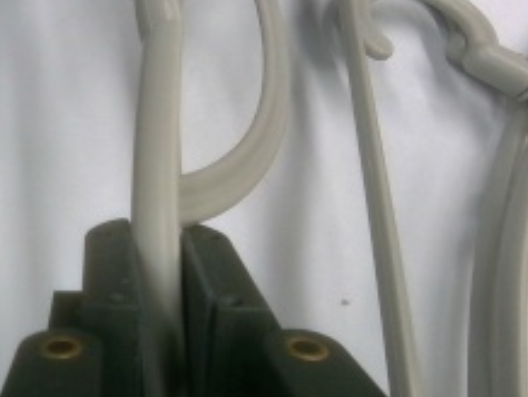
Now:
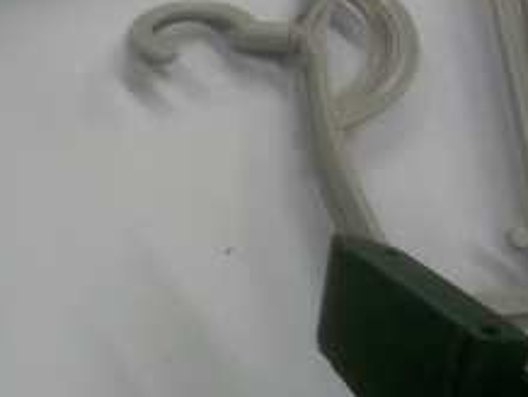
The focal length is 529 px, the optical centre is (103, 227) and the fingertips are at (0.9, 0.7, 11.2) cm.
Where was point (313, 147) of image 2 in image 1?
[492, 227]
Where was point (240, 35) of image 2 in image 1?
[473, 56]
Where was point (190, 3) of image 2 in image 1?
out of view
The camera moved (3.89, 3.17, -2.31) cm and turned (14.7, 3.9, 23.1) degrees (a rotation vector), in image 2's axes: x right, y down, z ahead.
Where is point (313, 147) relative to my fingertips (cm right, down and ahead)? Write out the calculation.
Same point in image 1: (492, 227)
Lens distortion: small
With the camera's turn undone = (492, 227) rotated by (-14.7, -3.9, -23.1) degrees = (435, 218)
Shift in x = 435 - 313 = 122 px
Pixels from centre = 435 - 103 = 332 px
Depth = (focal length * move right - pixels from centre * move ahead) / shift = (529 * 3.89 - 332 * (-2.31)) / 122 = (2057.81 - (-766.92)) / 122 = 2824.73 / 122 = 23.2 cm
Right of the camera = (x - centre x) * depth / focal length = (313 - 103) * 23.2 / 529 = 9.2 cm
Down from the camera = (y - centre y) * depth / focal length = (147 - 227) * 23.2 / 529 = -3.5 cm
Offset = (right, down, depth) - fingertips = (9.2, -3.5, 23.2) - (0.9, 0.7, 11.2) = (8.3, -4.2, 12.0) cm
Between the fingers? no
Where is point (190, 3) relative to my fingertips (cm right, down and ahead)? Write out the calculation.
Same point in image 1: out of view, so can't triangulate
Depth by eye: about 29.8 cm
Right of the camera = (x - centre x) * depth / focal length = (190 - 103) * 29.8 / 529 = 4.9 cm
Down from the camera = (y - centre y) * depth / focal length = (3 - 227) * 29.8 / 529 = -12.6 cm
Offset = (right, down, depth) - fingertips = (4.9, -12.6, 29.8) - (0.9, 0.7, 11.2) = (4.0, -13.3, 18.6) cm
Between the fingers? no
